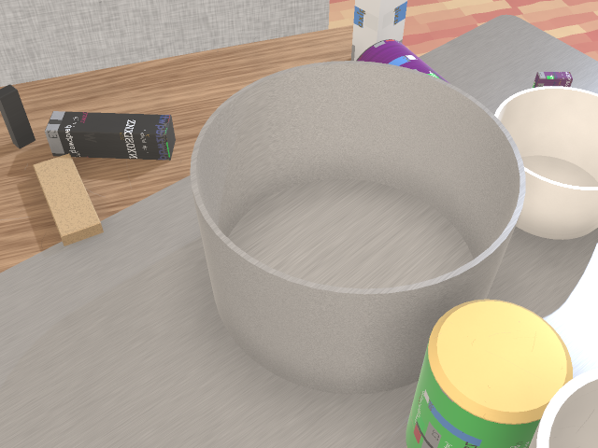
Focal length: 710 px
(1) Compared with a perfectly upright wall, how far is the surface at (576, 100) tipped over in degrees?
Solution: approximately 2 deg
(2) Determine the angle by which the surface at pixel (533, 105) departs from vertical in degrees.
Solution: approximately 4 deg
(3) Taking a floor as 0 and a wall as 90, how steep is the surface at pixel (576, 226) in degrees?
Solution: approximately 76 deg
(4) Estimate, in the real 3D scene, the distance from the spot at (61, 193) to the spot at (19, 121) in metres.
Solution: approximately 0.09 m
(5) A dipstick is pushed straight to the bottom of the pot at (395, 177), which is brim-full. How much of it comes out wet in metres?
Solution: approximately 0.11 m
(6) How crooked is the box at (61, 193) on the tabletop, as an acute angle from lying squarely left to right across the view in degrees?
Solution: approximately 63 deg
